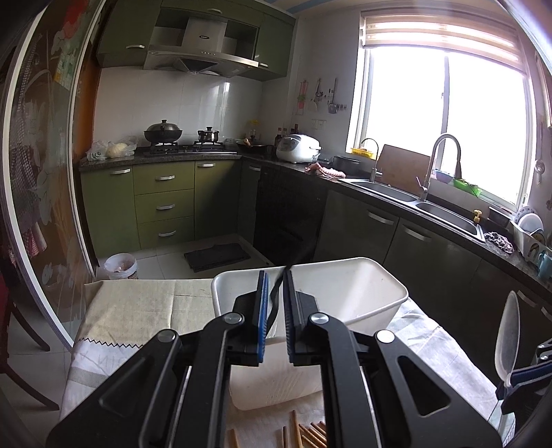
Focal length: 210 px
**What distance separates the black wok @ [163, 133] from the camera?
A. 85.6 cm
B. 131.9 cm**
B

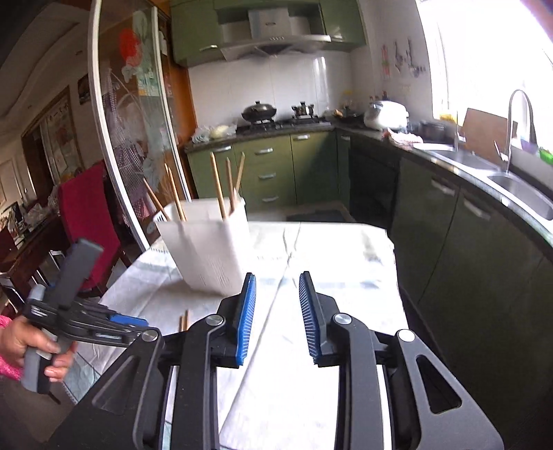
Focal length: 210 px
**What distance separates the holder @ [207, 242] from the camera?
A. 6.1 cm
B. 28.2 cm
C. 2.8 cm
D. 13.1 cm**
B

